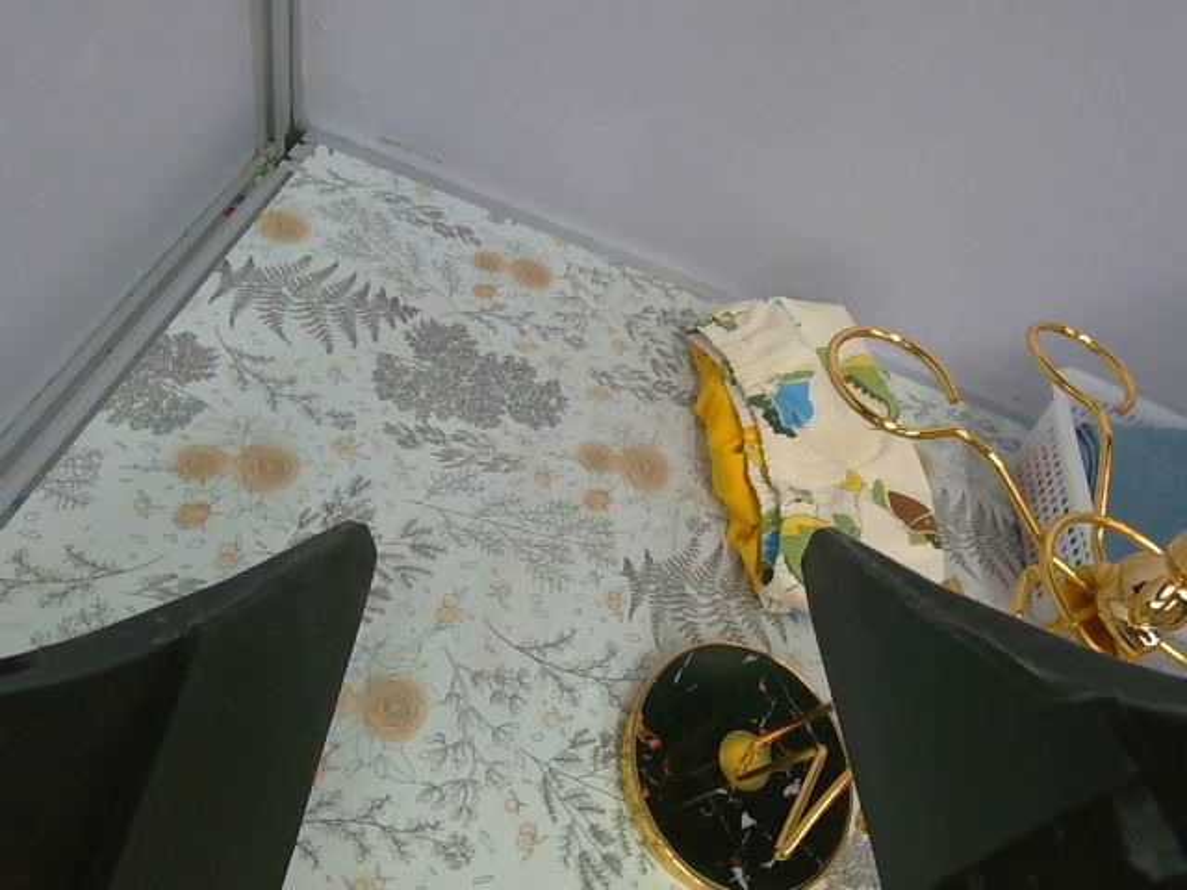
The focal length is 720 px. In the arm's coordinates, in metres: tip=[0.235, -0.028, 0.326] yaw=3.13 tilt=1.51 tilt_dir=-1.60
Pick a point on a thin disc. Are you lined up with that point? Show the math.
Thin disc: at (714, 833)
Spot straight below the gripper: (404, 809)
Error right in the picture ~ 0.177 m
Error up in the picture ~ -0.007 m
Picture right, in the arm's axes = (cos(yaw), sin(yaw)) = (cos(3.13), sin(3.13)) = (-1.000, 0.012)
Picture up, in the arm's axes = (-sin(yaw), cos(yaw)) = (-0.012, -1.000)
Move = error right * picture right + error up * picture up = 0.177 * (-1.000, 0.012) + (-0.007) * (-0.012, -1.000) = (-0.177, 0.009) m
Target = tip + move = (0.235, -0.028) + (-0.177, 0.009) = (0.058, -0.019) m
Length of the move = sqrt((-0.177)**2 + 0.009**2) = 0.177 m
Lined up (within 0.02 m)? 0.177 >= 0.02, so no
